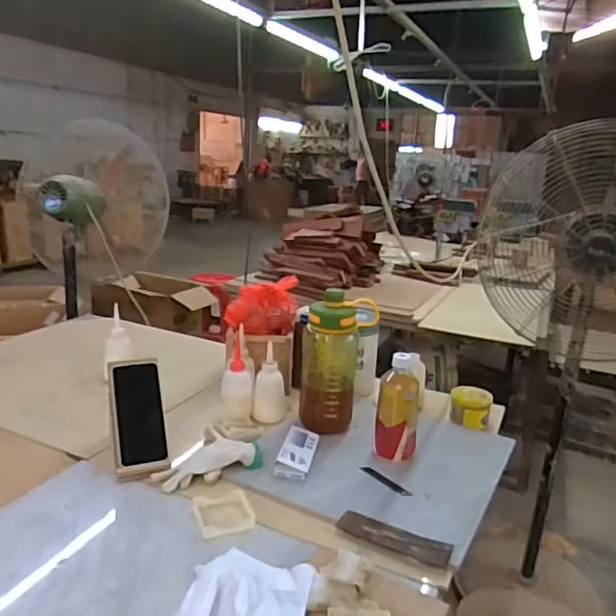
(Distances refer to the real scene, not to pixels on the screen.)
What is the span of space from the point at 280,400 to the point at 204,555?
40.3cm

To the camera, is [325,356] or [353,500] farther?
[325,356]

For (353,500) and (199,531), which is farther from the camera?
(353,500)

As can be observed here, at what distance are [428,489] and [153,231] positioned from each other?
146.0 cm

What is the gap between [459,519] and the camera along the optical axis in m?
0.812

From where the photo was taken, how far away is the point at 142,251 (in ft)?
6.623

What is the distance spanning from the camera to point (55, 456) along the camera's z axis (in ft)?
3.092

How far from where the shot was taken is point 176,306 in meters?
2.719

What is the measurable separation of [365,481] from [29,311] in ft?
6.681

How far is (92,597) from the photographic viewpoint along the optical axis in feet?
2.144

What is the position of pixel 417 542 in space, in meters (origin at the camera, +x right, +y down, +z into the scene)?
(0.149, 0.320, 0.763)

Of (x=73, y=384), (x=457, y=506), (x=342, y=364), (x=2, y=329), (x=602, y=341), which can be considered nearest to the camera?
(x=457, y=506)

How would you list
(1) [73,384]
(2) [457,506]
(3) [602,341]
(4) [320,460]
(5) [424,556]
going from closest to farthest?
(5) [424,556] → (2) [457,506] → (4) [320,460] → (1) [73,384] → (3) [602,341]

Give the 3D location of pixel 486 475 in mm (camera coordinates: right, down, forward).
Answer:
(303, 285, 948)

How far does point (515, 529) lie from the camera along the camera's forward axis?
2.074 m

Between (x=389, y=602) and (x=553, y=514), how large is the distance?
1.766 meters

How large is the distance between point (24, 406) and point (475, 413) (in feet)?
3.044

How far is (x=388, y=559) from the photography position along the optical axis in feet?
2.413

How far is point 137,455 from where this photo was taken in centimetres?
90.9

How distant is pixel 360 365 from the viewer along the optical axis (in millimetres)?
1228

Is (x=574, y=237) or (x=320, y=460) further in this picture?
(x=574, y=237)

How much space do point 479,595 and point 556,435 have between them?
0.524 metres

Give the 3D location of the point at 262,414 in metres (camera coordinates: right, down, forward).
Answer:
(-0.088, 0.209, 1.093)
